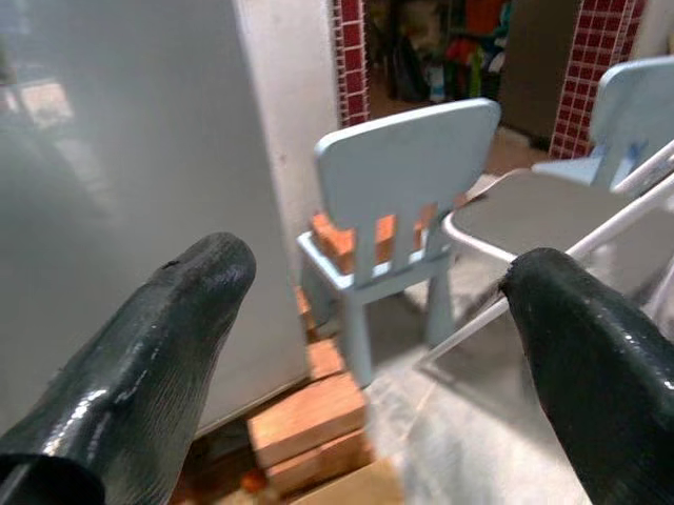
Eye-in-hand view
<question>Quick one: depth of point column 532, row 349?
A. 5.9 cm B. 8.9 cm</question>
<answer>B</answer>
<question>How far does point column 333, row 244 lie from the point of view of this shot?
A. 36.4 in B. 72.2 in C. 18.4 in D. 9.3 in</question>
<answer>A</answer>
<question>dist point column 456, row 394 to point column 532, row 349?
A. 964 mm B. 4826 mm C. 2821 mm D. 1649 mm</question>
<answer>A</answer>
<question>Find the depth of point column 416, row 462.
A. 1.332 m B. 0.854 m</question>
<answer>B</answer>
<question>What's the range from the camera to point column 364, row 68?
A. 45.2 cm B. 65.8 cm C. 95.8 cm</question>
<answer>C</answer>
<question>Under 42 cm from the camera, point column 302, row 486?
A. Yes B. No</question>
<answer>B</answer>
